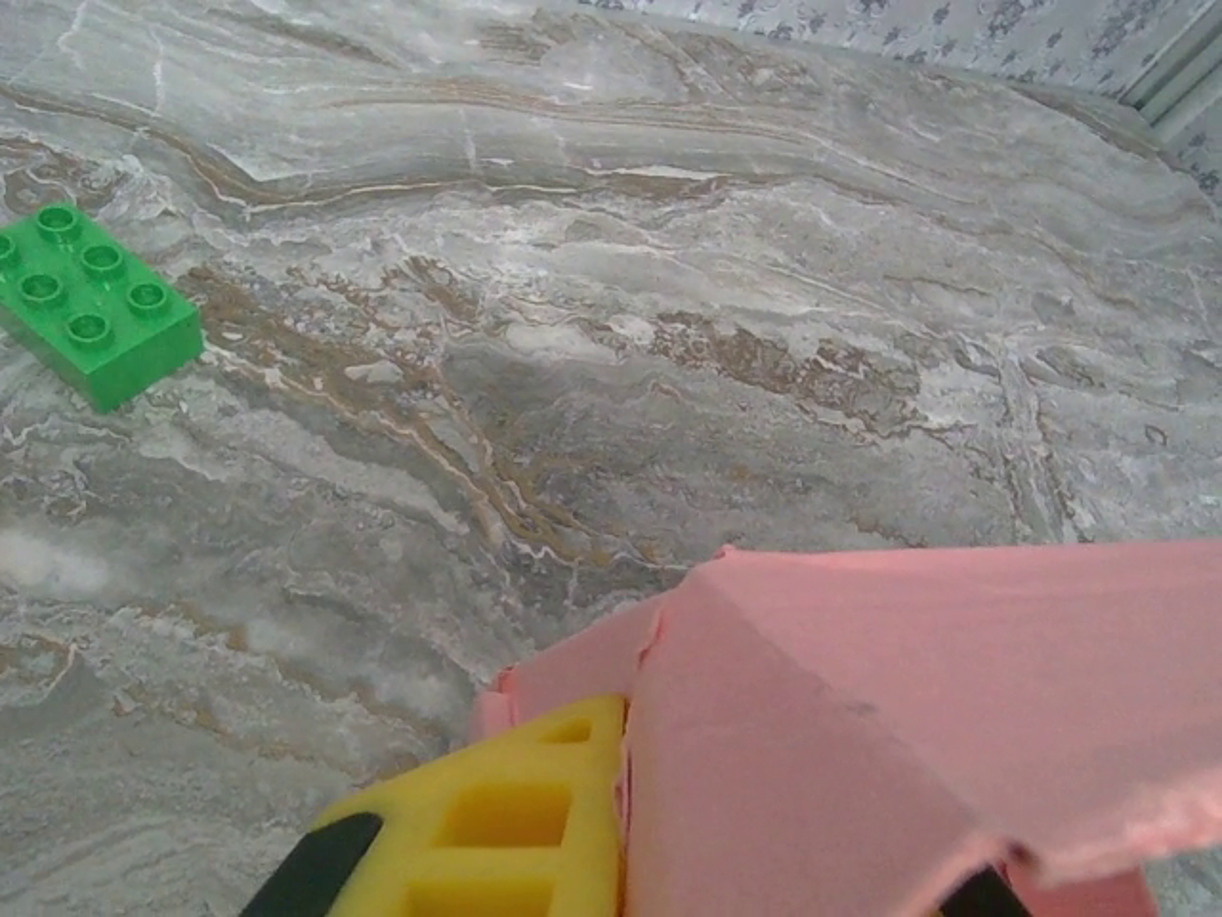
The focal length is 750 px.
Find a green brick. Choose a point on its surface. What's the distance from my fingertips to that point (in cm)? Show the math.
Where the fingertips would meet: pixel (630, 741), depth ≈ 9.3 cm
Green brick: pixel (88, 306), depth ≈ 18.8 cm
Ahead = object depth - fingertip depth = 18.8 - 9.3 = 9.5 cm
Right of the fingertips ≈ -13.6 cm
Down from the fingertips ≈ -7.4 cm
Total distance = √(ahead² + right² + down²) = √(9.5² + (-13.6)² + (-7.4)²) = 18.2 cm
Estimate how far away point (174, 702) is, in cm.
17.0
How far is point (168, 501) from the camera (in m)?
0.19
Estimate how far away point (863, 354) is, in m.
0.31
